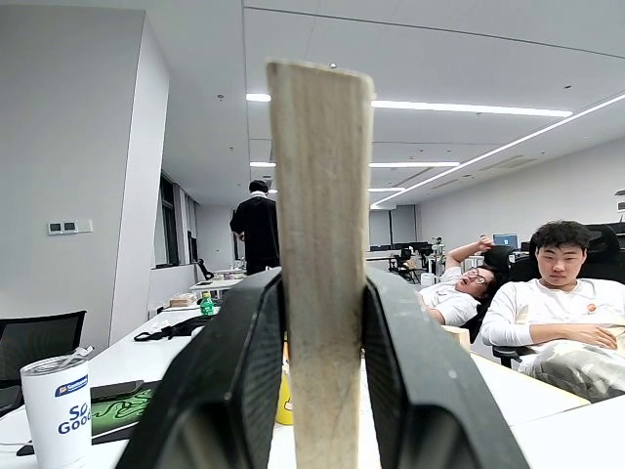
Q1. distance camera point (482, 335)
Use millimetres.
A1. I'd say 1266 mm.

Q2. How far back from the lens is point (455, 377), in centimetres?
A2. It's 5.5 cm away.

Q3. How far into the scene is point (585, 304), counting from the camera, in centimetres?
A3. 113.3 cm, roughly.

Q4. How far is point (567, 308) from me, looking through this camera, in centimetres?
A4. Looks like 115.8 cm.

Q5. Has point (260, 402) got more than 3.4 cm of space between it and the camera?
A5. yes

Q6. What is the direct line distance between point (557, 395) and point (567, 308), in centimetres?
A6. roughly 76.3 cm

